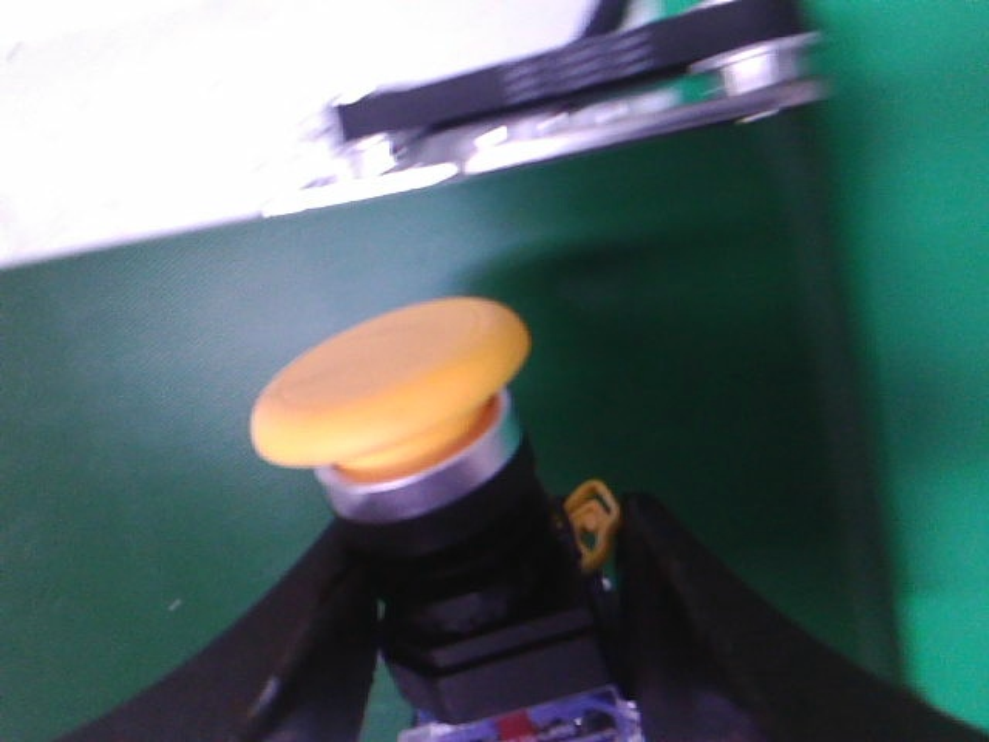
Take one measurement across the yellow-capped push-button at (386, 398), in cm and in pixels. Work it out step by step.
Actual size ≈ 4.1 cm
Edge pixels: (261, 457), (528, 333)
Size in the image = sqrt((528 - 261)^2 + (457 - 333)^2) = 294 px
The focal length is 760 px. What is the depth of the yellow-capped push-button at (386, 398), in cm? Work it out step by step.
Distance = focal length * actual size / size in the image = 760 * 4.1 / 294 = 10.6 cm
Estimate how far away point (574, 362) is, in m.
0.181
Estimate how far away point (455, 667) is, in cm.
10.3
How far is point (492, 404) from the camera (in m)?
0.106
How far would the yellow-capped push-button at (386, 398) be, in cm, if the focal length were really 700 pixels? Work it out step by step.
Distance = focal length * actual size / size in the image = 700 * 4.1 / 294 = 9.8 cm
